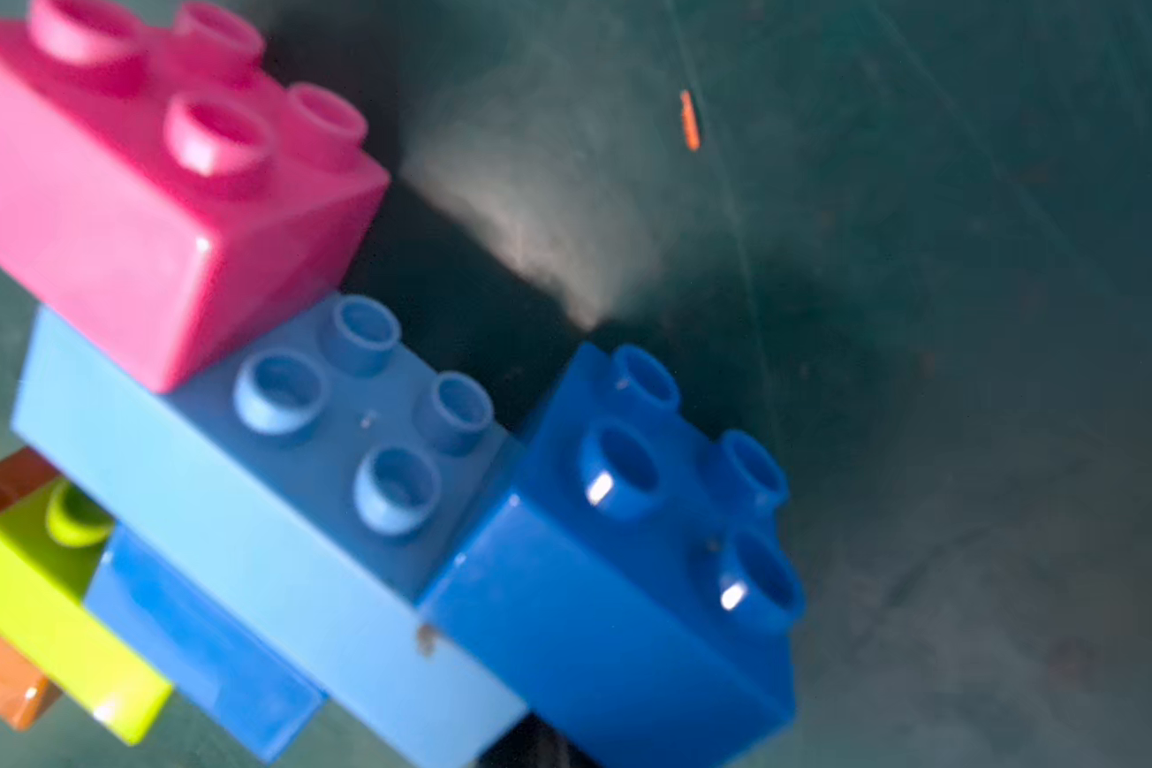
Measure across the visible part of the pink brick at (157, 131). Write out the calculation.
Actual span ≈ 3.7 cm
Edges: (27, 289), (247, 23)
Span in pixels = √((247 − 27)² + (289 − 23)²) = 345 px
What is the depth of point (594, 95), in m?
0.072
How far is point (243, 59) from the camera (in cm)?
6.8
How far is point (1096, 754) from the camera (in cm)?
8.2
